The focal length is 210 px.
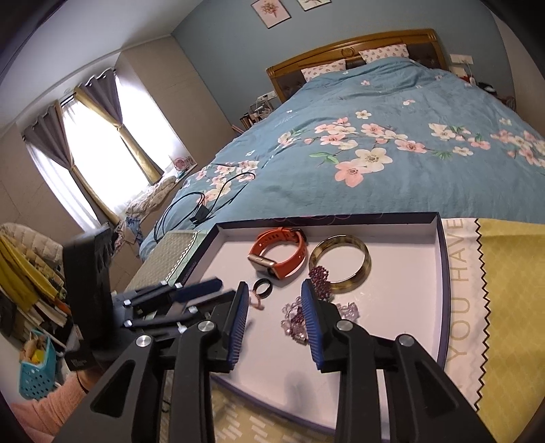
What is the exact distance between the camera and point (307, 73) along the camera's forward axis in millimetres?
1529

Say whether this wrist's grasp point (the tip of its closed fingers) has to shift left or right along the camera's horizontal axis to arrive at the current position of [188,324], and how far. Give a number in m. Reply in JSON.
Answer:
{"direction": "left", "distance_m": 0.067}

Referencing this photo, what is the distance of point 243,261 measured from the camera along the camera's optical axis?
0.900ft

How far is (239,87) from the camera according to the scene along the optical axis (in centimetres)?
210.8

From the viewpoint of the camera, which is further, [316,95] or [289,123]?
[316,95]

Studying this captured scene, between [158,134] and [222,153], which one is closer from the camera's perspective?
[222,153]

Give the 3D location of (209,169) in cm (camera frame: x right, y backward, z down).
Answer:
(-35.1, -106.5, -36.4)

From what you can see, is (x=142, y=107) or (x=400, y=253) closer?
(x=400, y=253)

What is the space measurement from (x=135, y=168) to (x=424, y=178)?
2.70 meters

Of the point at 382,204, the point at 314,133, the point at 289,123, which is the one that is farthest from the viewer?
the point at 289,123

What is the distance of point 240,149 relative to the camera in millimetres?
1087

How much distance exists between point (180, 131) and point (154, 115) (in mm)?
418

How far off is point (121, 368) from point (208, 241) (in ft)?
0.88

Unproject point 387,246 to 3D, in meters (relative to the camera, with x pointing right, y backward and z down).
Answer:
(0.114, -0.189, 0.010)

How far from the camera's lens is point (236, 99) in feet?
7.44

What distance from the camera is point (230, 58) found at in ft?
5.88

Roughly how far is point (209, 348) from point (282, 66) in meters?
2.42

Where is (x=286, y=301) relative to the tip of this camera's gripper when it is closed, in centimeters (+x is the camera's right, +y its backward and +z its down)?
(1.1, -7.3, 2.9)

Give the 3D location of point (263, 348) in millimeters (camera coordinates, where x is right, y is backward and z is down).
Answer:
(-9, -175, 105)

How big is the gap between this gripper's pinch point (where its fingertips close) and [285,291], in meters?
0.09

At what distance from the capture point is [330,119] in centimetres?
65.1

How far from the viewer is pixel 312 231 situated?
0.24 meters

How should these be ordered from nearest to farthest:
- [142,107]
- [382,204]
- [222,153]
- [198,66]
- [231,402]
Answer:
[231,402]
[382,204]
[222,153]
[142,107]
[198,66]

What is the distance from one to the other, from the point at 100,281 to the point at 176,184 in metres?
2.32

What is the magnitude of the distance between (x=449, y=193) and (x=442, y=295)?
0.26 meters

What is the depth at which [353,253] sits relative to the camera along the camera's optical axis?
0.20 metres

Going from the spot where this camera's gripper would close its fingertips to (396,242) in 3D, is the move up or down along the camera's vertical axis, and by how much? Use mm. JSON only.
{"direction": "up", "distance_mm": 30}
